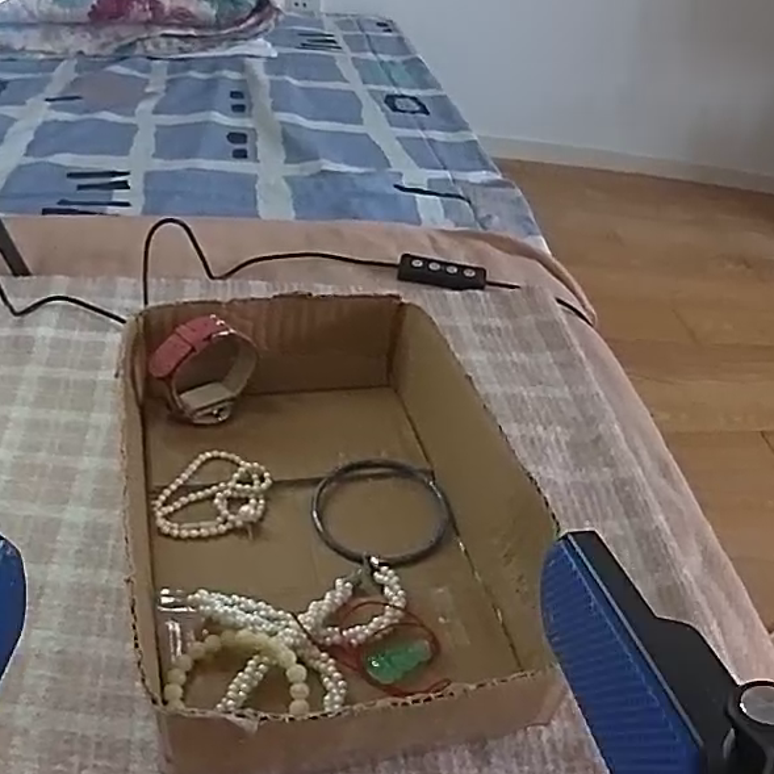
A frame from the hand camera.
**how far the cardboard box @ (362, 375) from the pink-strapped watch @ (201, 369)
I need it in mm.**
~101 mm

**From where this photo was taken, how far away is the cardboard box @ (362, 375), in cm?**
~49.2 cm

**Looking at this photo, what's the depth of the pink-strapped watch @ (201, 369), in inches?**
~17.9 in

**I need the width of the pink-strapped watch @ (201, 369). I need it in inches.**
~2.3 in

